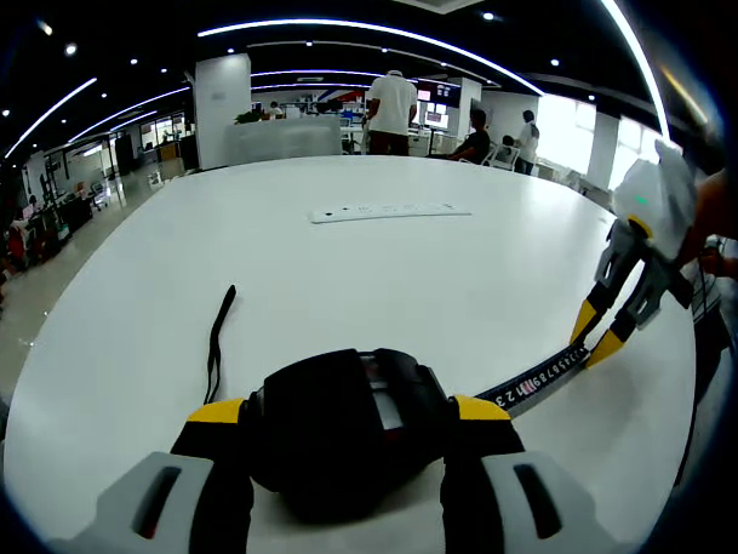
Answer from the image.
farther of the surface at [252, 119] and the surface at [305, 353]: the surface at [252, 119]
depth to the surface at [318, 97]: 5.243m
camera proximity the surface at [326, 327] vs the surface at [435, 369]: the surface at [435, 369]
the surface at [436, 313] depth value: 0.220m
viewer distance to the surface at [402, 104]: 2.422m
